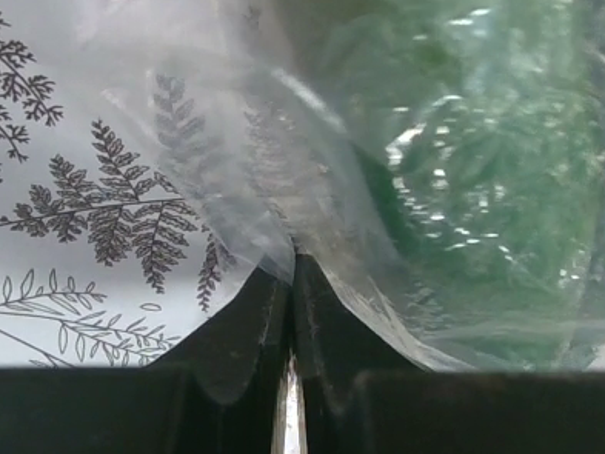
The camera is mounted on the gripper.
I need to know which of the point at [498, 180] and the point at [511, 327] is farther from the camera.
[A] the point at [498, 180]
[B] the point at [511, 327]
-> [B]
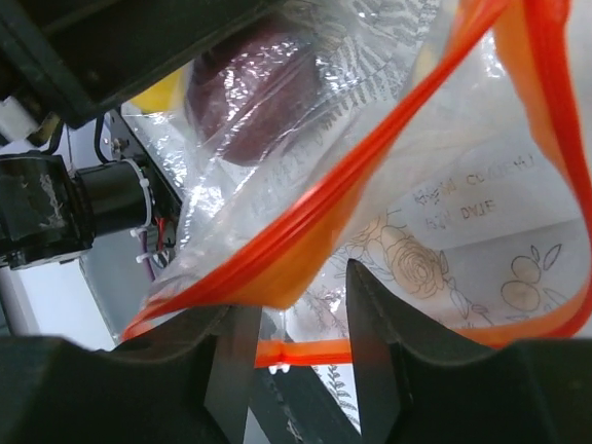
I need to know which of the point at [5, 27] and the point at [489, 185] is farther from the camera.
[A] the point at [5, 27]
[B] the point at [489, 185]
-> [B]
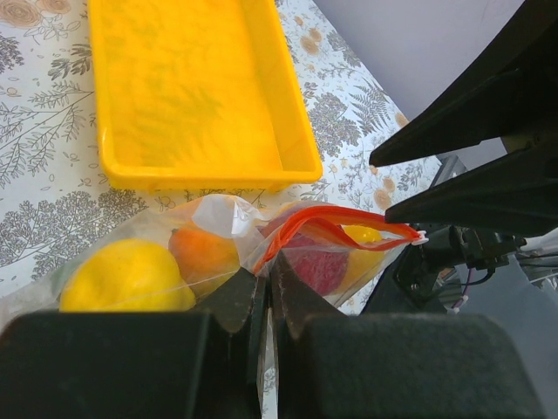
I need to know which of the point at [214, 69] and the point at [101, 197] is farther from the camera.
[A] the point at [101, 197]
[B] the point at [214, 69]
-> [B]
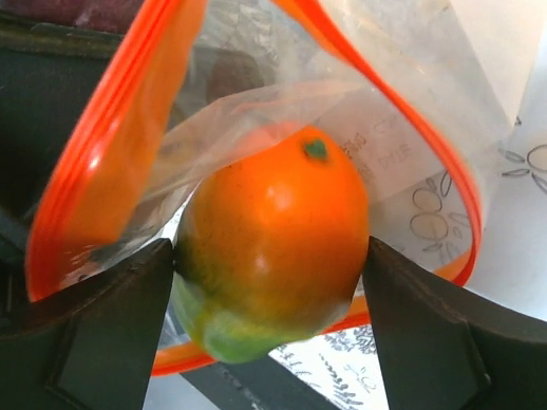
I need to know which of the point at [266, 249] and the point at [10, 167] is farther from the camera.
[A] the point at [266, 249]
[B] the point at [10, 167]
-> [A]
